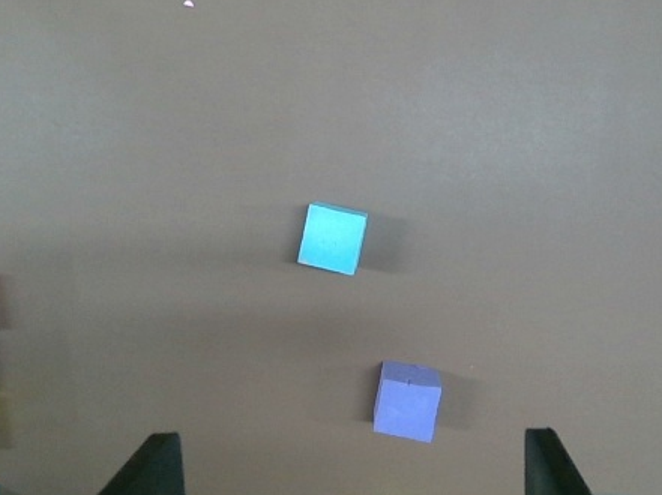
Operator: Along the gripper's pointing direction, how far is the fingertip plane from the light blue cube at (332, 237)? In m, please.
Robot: 0.420 metres.
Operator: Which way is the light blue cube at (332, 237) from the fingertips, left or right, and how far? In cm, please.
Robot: From here, 4.6 centimetres to the left.
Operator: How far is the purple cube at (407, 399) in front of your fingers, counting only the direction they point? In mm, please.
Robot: Estimated 414 millimetres.
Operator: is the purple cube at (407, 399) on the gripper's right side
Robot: yes
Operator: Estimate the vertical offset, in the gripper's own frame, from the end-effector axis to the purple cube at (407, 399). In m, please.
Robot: You'd move 0.168 metres down.
